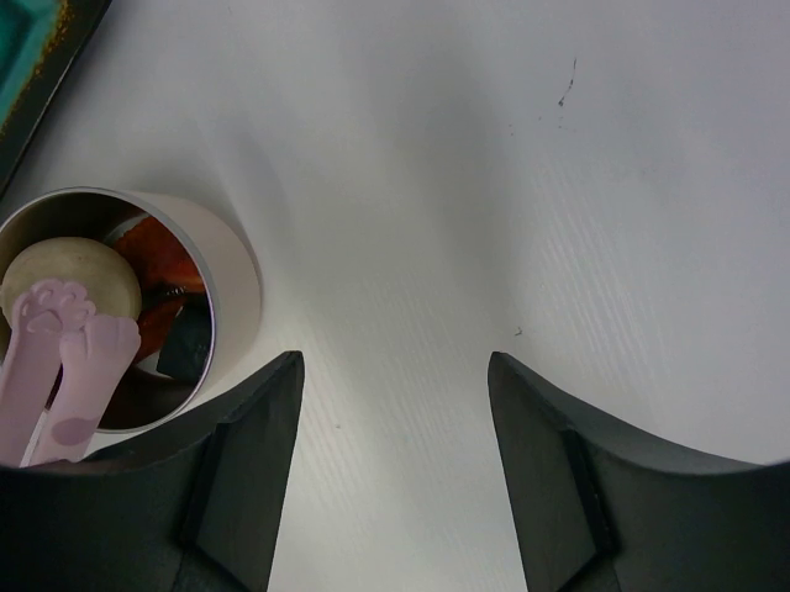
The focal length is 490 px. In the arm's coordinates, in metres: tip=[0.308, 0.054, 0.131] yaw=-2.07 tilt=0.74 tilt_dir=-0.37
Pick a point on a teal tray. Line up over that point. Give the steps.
Teal tray: at (45, 33)
Spot straight below the gripper: (422, 305)
Offset right in the picture ≈ -0.191 m
Offset up in the picture ≈ 0.142 m
Picture right, in the arm's axes = (cos(yaw), sin(yaw)) = (cos(-2.07), sin(-2.07)) = (-0.479, -0.878)
Picture up, in the arm's axes = (-sin(yaw), cos(yaw)) = (0.878, -0.479)
Move = offset right × picture right + offset up × picture up = -0.191 × (-0.479, -0.878) + 0.142 × (0.878, -0.479) = (0.216, 0.100) m
Target = tip + move = (0.308, 0.054) + (0.216, 0.100) = (0.524, 0.154) m
Length of the move = √(0.216² + 0.100²) = 0.238 m
Already lined up (within 0.02 m)? 0.238 ≥ 0.02, so no
